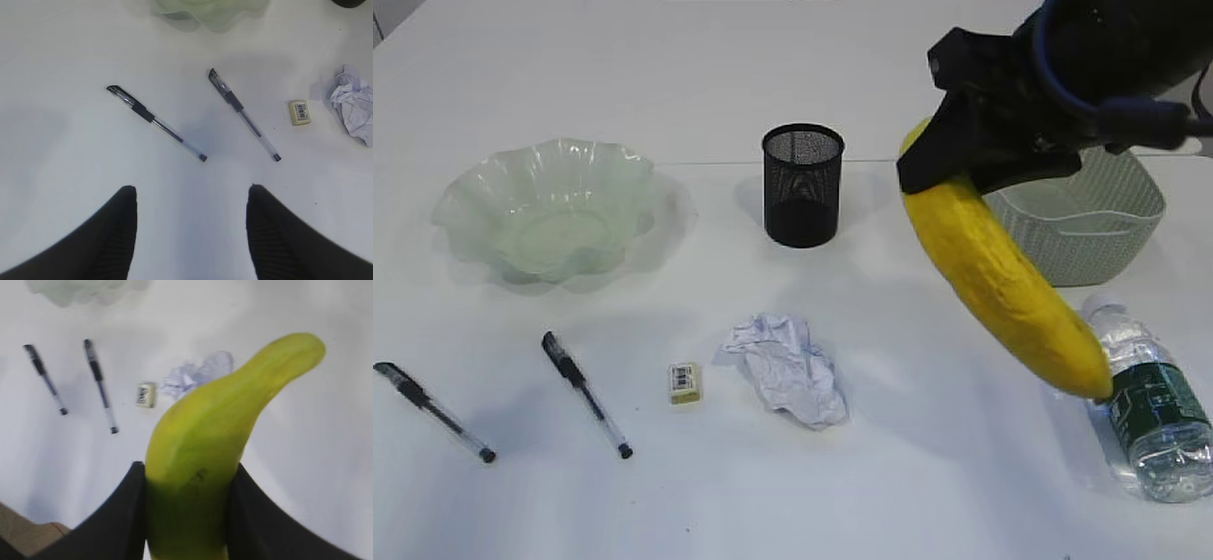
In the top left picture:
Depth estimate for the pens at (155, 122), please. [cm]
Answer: 35.7 centimeters
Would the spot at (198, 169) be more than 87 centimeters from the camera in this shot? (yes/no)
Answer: no
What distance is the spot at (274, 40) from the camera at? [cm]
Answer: 41.9 centimeters
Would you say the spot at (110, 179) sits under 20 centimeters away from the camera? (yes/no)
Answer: no
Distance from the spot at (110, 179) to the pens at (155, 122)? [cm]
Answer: 8.7 centimeters
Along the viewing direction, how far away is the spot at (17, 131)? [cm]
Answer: 32.6 centimeters
